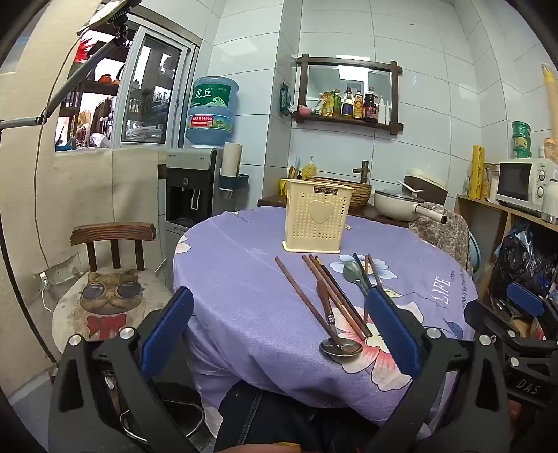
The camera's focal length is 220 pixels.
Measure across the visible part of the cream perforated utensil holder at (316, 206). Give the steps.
Real size: about 13.4 cm
Opposite edges: (286, 215), (345, 219)
Apparent size = sqrt((345 - 286)^2 + (219 - 215)^2) = 59 px
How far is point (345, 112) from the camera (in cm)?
121.3
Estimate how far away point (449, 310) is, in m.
0.249
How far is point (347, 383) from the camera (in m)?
0.174
